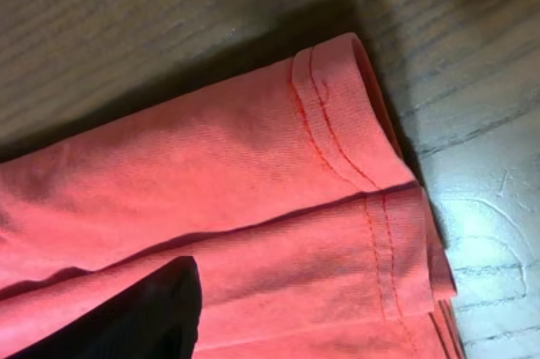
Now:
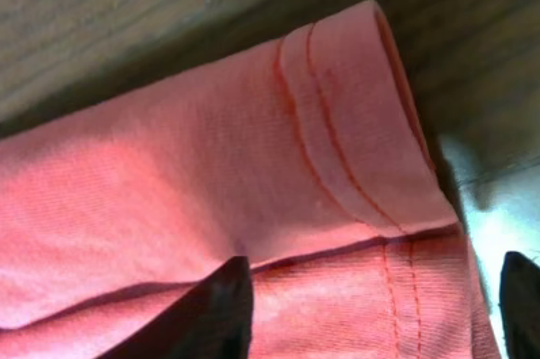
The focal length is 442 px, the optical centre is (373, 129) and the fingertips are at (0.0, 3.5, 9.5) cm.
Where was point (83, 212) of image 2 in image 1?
[155, 182]
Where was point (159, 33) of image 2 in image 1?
[197, 52]
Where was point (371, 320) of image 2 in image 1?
[358, 251]
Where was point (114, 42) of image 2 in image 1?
[163, 59]
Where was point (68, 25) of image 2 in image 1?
[129, 47]
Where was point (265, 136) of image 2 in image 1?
[284, 127]
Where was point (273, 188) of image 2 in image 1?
[290, 161]
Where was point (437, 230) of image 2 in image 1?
[401, 186]
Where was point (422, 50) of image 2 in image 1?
[387, 62]
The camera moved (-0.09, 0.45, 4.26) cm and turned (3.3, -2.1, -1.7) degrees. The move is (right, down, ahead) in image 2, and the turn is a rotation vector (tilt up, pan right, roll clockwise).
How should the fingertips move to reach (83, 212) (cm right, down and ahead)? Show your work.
Same point in image 1: (155, 182)
Lens distortion: small
With the camera's turn undone = (155, 182) rotated by (-3.3, 2.1, 1.7) degrees = (171, 201)
Disparity in x = 171 - 83 = 88 px
Pixels from centre = 171 - 373 = -202 px
Depth = (focal length * move right - pixels from centre * move ahead) / disparity = (442 * (-0.09) - (-202) * 4.26) / 88 = (-39.78 - (-860.52)) / 88 = 820.74 / 88 = 9.3 cm
Right of the camera = (x - centre x) * depth / focal length = (83 - 373) * 9.3 / 442 = -6.1 cm
Down from the camera = (y - centre y) * depth / focal length = (212 - 129) * 9.3 / 442 = 1.7 cm
From the fingertips = (right, down, depth) - fingertips = (-6.1, 1.7, 9.3) - (0.0, 3.5, 9.5) = (-6.1, -1.8, -0.2) cm
Between the fingers? no
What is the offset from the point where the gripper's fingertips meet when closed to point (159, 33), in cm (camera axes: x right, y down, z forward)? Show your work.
Same point in image 1: (197, 52)
Lens distortion: small
With the camera's turn undone = (197, 52) rotated by (-3.3, 2.1, 1.7) degrees = (219, 74)
Disparity in x = 219 - 159 = 60 px
Pixels from centre = 219 - 373 = -154 px
Depth = (focal length * move right - pixels from centre * move ahead) / disparity = (442 * (-0.09) - (-154) * 4.26) / 60 = (-39.78 - (-656.04)) / 60 = 616.26 / 60 = 10.3 cm
Right of the camera = (x - centre x) * depth / focal length = (159 - 373) * 10.3 / 442 = -5.0 cm
Down from the camera = (y - centre y) * depth / focal length = (33 - 129) * 10.3 / 442 = -2.2 cm
From the fingertips = (right, down, depth) - fingertips = (-5.0, -2.2, 10.3) - (0.0, 3.5, 9.5) = (-5.0, -5.7, 0.8) cm
Between the fingers? no
